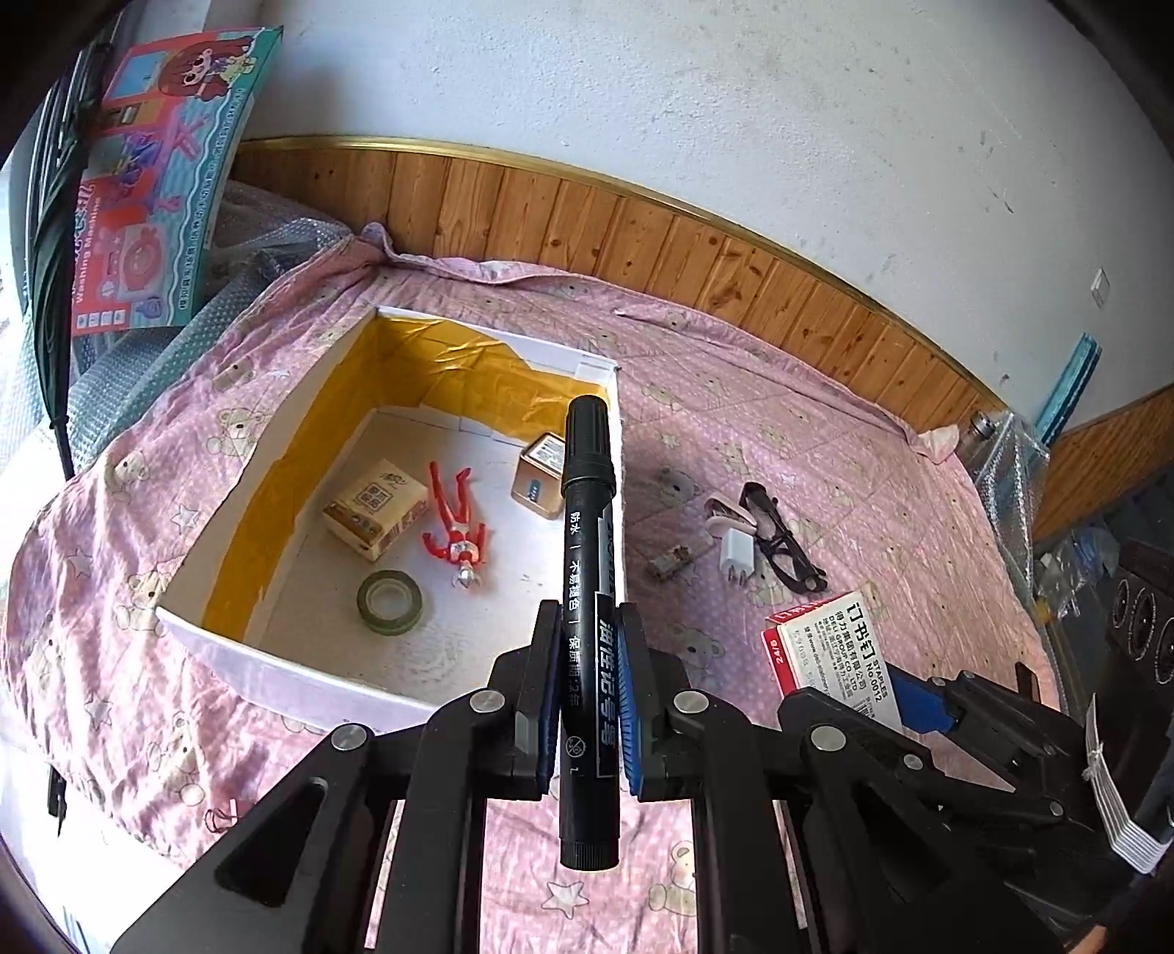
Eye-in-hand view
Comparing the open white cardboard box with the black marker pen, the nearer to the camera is the black marker pen.
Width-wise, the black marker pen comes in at 13 mm.
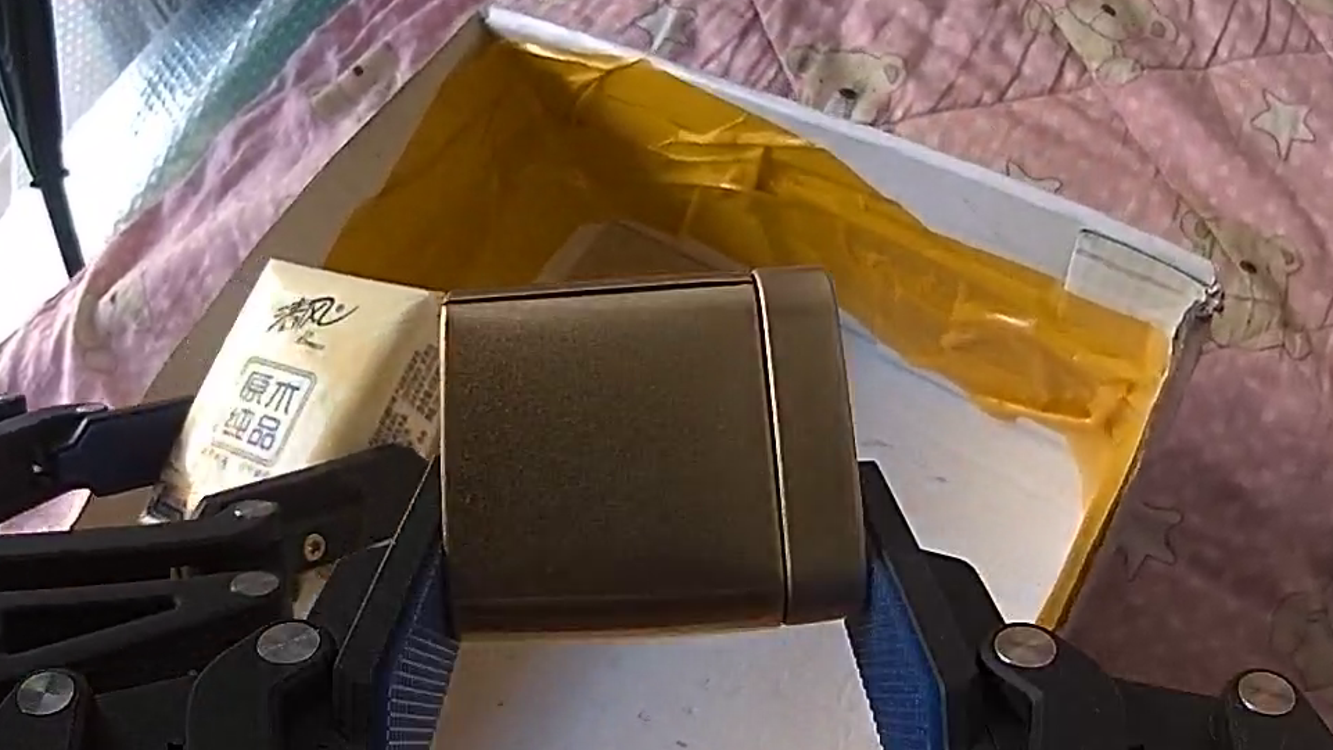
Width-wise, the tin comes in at 50 mm.
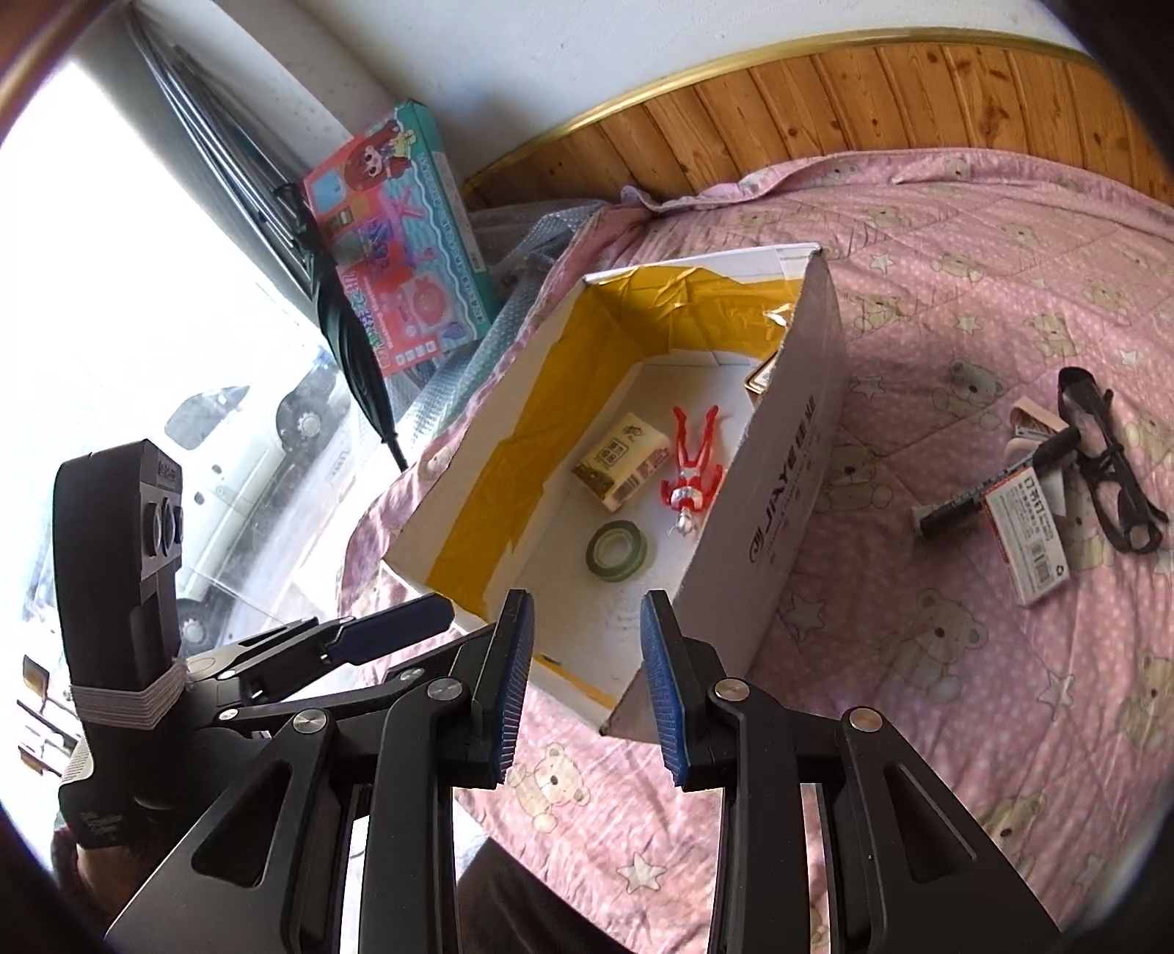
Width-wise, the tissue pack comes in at 74 mm.
